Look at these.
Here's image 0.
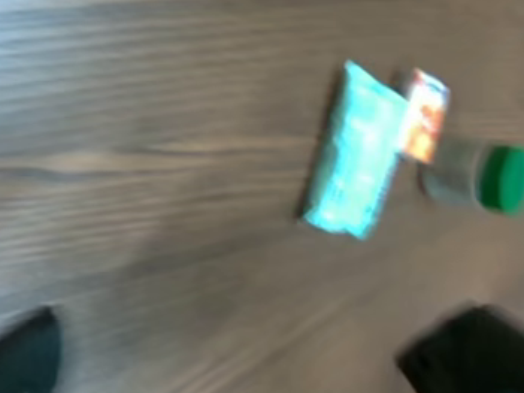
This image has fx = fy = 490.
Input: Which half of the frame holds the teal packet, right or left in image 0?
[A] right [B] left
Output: A
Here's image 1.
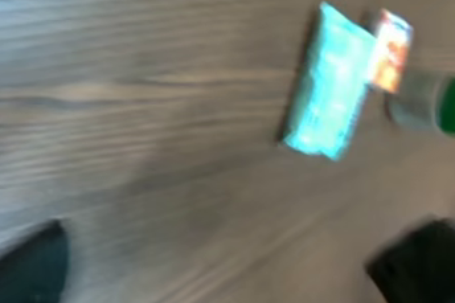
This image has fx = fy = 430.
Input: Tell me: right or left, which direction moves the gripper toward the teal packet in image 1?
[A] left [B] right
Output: B
